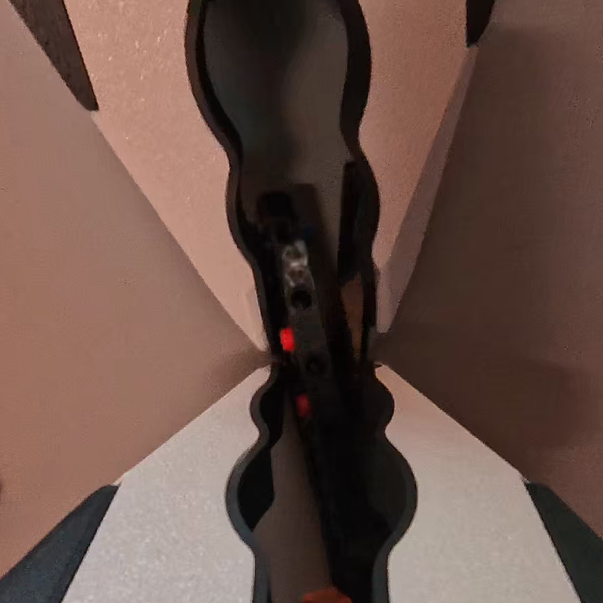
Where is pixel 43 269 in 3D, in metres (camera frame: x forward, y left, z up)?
(0.164, 0.069, 0.006)

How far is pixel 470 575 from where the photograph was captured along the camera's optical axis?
70 mm

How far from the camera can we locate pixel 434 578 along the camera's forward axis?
0.230ft

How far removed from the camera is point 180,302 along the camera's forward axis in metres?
0.16

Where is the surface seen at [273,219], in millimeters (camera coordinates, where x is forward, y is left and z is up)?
(152, 7, 18)

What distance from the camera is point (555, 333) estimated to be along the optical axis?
6.33 inches

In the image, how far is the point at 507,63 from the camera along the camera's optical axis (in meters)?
0.19

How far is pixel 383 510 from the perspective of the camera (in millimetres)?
103

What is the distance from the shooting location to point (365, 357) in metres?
0.15

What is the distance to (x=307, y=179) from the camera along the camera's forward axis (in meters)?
0.17

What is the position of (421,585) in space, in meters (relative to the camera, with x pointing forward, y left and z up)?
(0.069, -0.016, -0.038)

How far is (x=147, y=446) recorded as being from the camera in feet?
0.49
